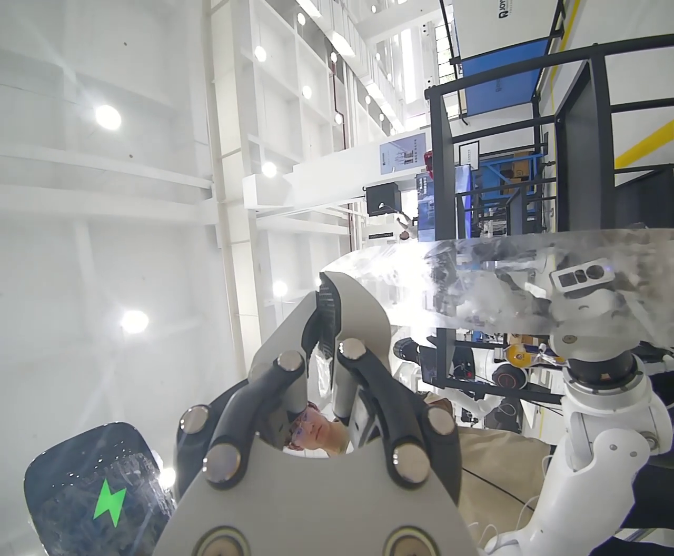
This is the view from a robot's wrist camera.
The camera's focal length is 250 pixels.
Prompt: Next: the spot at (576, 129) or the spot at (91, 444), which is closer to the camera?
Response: the spot at (91, 444)

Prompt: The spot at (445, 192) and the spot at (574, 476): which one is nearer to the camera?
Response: the spot at (574, 476)

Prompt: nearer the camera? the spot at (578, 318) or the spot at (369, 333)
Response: the spot at (369, 333)

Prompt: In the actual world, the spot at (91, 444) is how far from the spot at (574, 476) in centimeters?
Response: ~61.1 centimetres

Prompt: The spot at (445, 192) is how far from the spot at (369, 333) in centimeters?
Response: ~67.7 centimetres

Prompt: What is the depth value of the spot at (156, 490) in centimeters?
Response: ~32.5 centimetres

